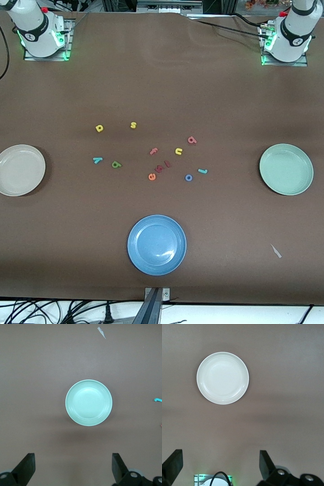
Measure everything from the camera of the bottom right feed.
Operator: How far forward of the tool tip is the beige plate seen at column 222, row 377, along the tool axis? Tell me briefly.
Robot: Roughly 0.367 metres.
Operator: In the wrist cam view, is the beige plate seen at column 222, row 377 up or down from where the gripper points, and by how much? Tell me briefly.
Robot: Jog 0.127 metres up.
